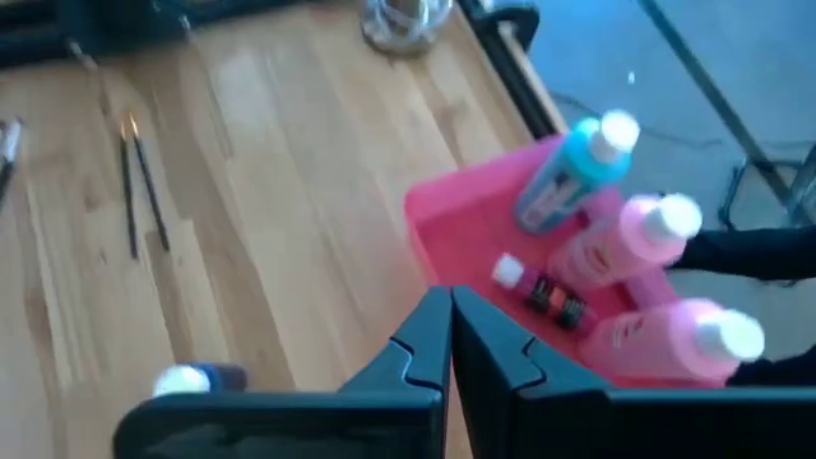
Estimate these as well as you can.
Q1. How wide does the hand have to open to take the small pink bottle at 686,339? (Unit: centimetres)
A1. 4.9 cm

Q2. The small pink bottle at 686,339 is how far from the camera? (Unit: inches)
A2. 10.1 in

